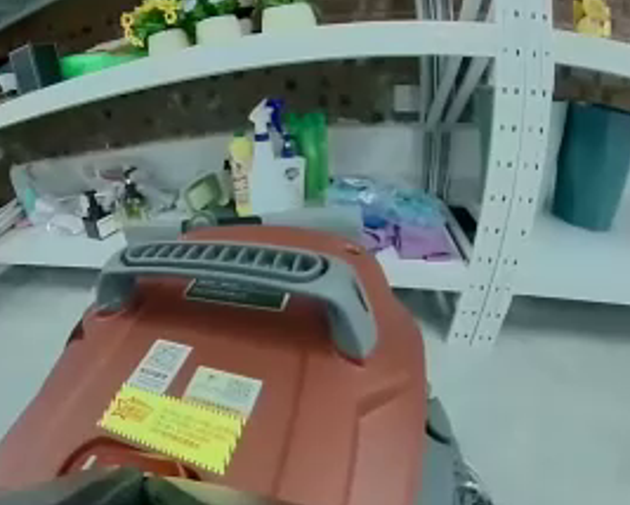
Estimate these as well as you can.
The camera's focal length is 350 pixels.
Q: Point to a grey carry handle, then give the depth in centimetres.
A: (251, 274), 16.2 cm
